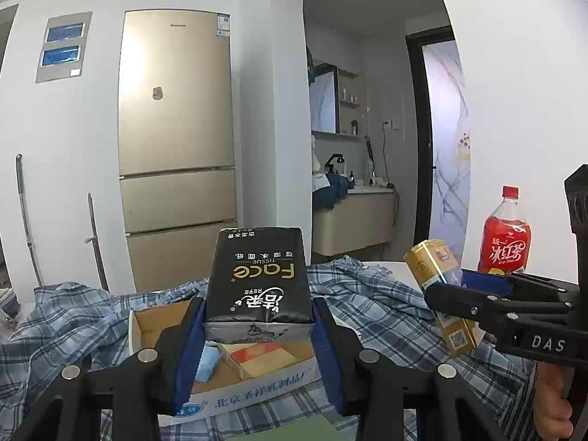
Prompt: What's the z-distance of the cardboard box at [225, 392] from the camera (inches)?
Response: Approximately 8.1 inches.

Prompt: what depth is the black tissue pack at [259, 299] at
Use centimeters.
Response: 11.0 centimeters or so.

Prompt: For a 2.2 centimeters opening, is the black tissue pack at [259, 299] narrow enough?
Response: nope

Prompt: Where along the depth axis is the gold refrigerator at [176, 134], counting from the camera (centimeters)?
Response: Roughly 106.9 centimeters.

